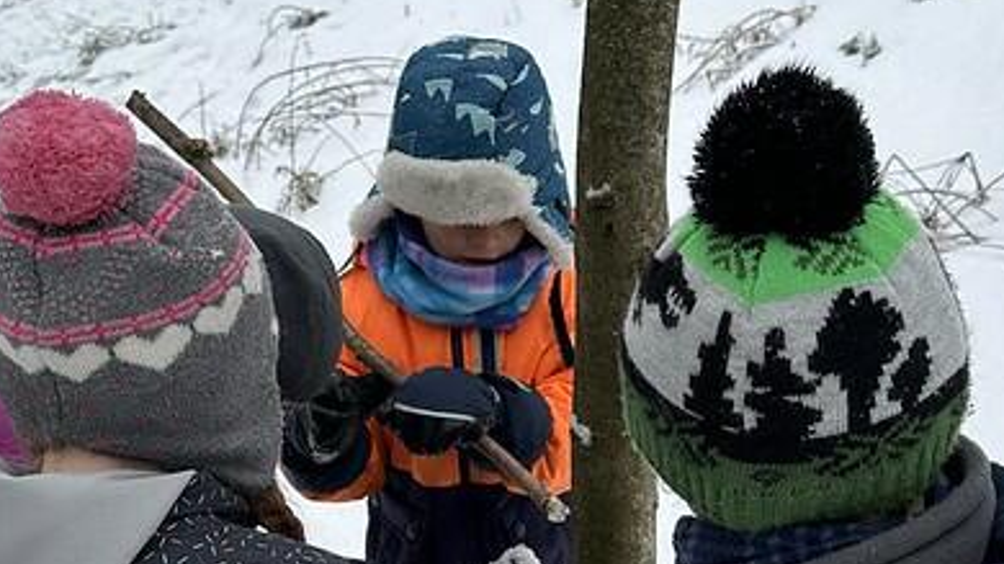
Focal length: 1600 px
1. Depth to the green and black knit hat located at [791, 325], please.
94.4cm
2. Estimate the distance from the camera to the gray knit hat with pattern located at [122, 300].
100.4cm
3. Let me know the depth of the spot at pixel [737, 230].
96.7cm
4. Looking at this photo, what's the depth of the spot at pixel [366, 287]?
186.2cm
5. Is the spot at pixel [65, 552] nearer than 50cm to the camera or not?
no
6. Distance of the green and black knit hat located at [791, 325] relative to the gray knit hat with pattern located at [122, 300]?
41.3cm
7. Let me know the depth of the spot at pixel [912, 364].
95.7cm
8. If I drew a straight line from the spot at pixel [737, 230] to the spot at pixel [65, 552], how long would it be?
46.0cm
